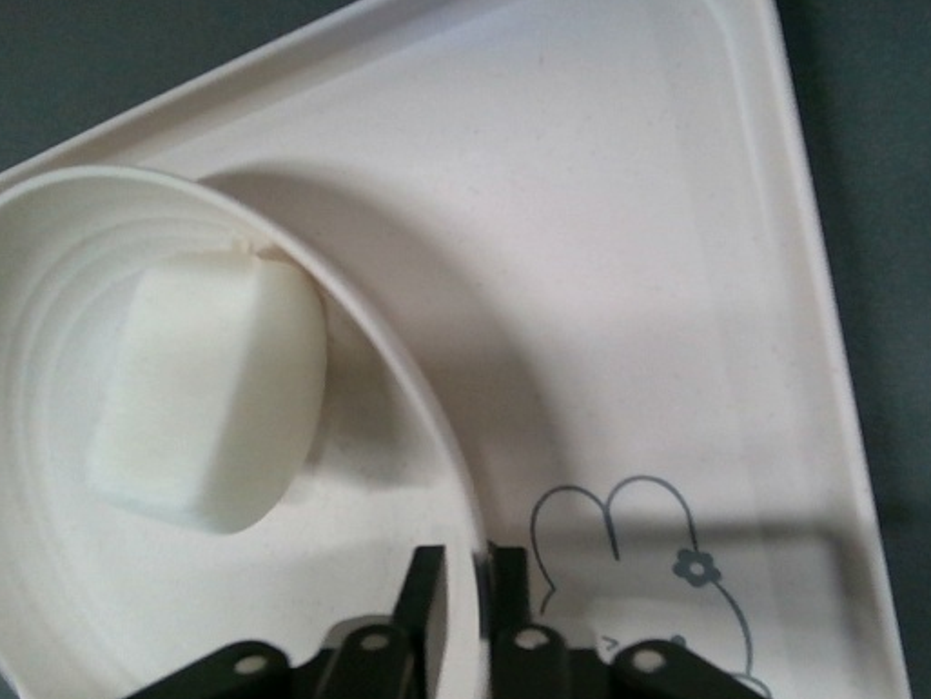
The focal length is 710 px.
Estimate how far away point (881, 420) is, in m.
0.141
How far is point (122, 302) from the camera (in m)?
0.185
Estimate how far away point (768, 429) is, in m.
0.146
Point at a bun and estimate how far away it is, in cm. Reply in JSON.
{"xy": [213, 396], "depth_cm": 14.7}
